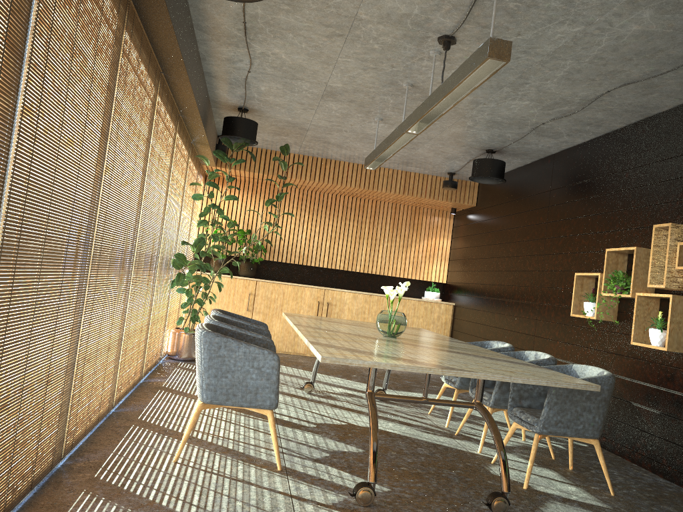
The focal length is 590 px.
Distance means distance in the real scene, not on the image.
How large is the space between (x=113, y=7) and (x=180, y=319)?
216 inches

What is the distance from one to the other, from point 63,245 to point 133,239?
74.5 inches

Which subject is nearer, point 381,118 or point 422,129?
point 422,129

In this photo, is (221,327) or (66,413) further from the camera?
(221,327)

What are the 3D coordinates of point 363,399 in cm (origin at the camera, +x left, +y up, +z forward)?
(-27, -176, 723)

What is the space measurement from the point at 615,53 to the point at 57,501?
505 centimetres

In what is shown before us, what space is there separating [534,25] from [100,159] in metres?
3.29

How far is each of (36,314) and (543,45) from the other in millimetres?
4176

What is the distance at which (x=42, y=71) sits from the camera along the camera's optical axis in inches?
103

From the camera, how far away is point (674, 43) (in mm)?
4487

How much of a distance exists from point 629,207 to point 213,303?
6875 mm

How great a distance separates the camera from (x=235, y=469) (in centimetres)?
411

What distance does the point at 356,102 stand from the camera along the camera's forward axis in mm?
6909

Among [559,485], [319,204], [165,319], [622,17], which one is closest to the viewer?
[622,17]

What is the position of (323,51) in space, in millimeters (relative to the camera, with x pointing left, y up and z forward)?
(171, 1906, 5513)

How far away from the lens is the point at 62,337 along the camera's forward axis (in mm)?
3453

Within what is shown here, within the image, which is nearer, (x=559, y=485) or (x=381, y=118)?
(x=559, y=485)

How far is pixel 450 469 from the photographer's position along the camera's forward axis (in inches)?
187

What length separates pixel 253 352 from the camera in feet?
13.7

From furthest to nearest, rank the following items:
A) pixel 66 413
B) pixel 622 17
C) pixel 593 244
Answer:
pixel 593 244
pixel 622 17
pixel 66 413

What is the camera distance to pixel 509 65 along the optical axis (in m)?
5.28

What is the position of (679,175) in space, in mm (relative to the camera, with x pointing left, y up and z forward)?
(-3196, 760, 5595)

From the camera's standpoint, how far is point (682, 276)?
207 inches
